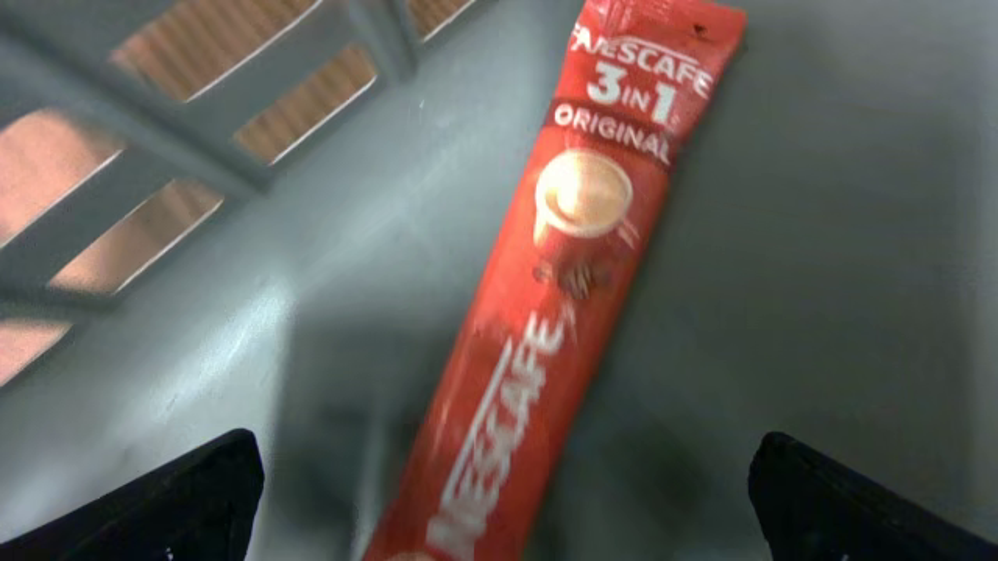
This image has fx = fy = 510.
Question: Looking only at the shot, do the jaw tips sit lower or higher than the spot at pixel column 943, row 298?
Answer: Lower

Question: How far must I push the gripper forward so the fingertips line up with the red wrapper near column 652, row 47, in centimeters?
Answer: 3.9 cm

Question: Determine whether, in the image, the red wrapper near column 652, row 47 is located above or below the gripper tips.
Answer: Above

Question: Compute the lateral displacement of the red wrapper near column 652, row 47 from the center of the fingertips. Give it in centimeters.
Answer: Right: 3.0 cm

